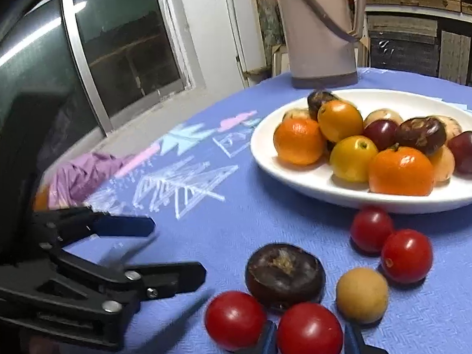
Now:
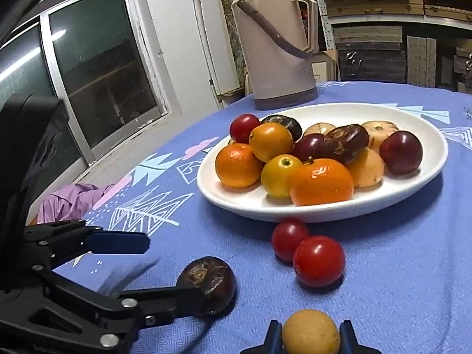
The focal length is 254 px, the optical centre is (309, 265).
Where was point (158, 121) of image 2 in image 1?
[181, 95]
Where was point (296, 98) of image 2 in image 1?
[336, 81]
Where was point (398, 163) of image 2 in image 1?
[466, 163]
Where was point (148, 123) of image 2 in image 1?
[170, 95]
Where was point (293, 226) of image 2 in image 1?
[377, 215]
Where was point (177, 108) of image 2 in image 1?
[201, 82]
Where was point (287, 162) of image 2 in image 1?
[363, 145]
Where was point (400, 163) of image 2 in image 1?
[467, 163]
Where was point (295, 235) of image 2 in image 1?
[379, 225]
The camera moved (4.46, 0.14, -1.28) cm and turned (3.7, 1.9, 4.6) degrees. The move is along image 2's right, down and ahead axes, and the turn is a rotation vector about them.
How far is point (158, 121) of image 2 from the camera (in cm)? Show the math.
Same point in image 1: (181, 95)
Lens distortion: too large to triangulate
Depth by eye ≈ 107.1 cm
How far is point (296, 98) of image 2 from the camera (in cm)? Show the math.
Same point in image 1: (336, 81)
Lens distortion: too large to triangulate
Depth by eye ≈ 47.9 cm
